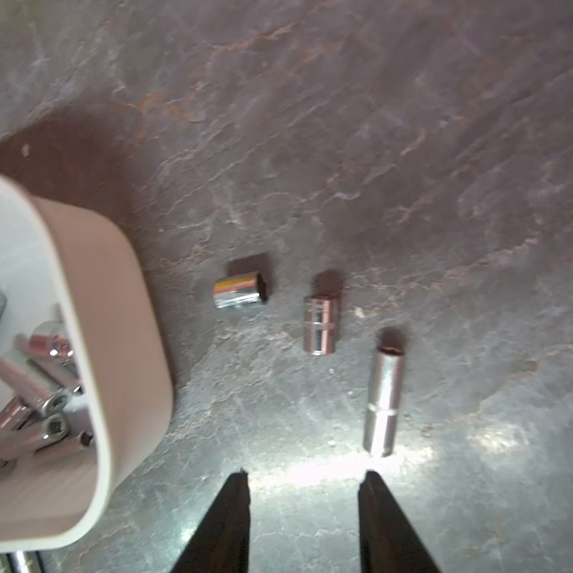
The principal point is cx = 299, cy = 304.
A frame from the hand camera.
[request] What is the vector from the point where the gripper's fingertips close together to the long socket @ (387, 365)? Camera axes: x right, y down, z forward. Unit: cm.
[reply] (4.1, -2.2, 6.4)
